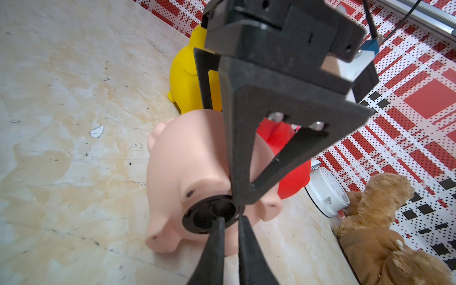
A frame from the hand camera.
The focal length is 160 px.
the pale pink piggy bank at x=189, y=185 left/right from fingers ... Left 23 millimeters.
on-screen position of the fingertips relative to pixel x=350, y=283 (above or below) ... Above.
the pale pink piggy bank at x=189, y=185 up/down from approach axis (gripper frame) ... Up 28 millimeters.
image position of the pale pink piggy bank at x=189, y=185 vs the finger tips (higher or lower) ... Higher.
